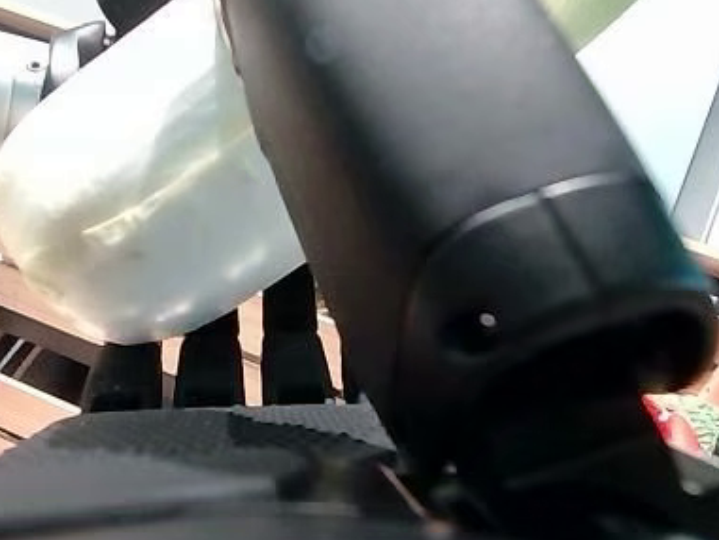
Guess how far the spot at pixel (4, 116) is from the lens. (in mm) 173 mm.
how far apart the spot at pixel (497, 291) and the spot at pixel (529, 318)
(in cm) 0.3 cm.
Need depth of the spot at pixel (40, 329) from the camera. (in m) 0.541 m.
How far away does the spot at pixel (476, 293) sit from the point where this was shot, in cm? 5.4 cm.
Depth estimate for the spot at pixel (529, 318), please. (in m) 0.053 m.
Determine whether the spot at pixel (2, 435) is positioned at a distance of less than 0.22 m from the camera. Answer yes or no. No.
